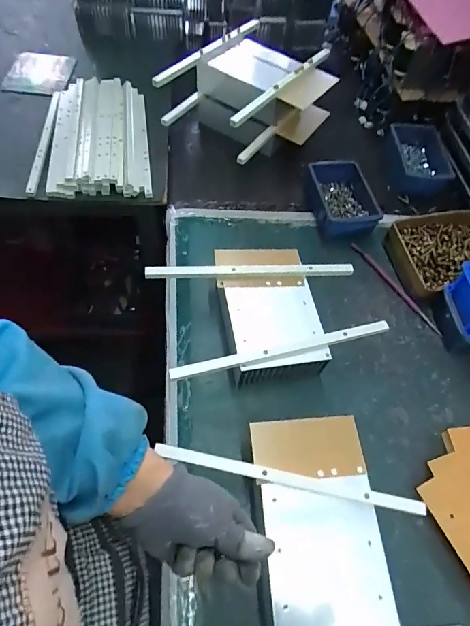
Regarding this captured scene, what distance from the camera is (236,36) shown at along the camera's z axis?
2.613 feet

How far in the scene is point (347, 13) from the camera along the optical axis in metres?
1.061

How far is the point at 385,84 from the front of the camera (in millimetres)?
861

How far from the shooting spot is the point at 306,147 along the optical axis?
809 mm

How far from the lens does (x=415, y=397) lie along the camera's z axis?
0.564m

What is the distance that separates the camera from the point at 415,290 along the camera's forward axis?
2.104ft

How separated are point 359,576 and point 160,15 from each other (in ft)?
4.119

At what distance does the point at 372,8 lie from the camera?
1.001 meters

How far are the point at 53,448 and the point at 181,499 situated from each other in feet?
0.369

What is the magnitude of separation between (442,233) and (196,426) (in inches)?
20.89

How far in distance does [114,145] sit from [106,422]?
1.970 feet

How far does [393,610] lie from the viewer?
0.384m

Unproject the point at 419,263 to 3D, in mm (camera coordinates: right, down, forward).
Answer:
(303, -81, 664)

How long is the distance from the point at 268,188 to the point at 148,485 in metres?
0.644

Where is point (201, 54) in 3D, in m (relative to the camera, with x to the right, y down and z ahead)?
(-0.061, -0.477, 0.745)

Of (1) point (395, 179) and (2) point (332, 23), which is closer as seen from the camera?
(1) point (395, 179)

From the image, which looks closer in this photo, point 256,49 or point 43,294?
point 256,49

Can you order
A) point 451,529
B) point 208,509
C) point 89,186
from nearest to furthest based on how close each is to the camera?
point 208,509, point 451,529, point 89,186

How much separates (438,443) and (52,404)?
468 mm

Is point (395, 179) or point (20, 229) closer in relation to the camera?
point (395, 179)

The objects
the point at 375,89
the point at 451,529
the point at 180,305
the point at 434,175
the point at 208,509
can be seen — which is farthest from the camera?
the point at 375,89

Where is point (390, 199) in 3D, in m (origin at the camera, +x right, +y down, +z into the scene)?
(0.311, -0.227, 0.811)

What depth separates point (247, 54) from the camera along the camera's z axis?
84.0 centimetres
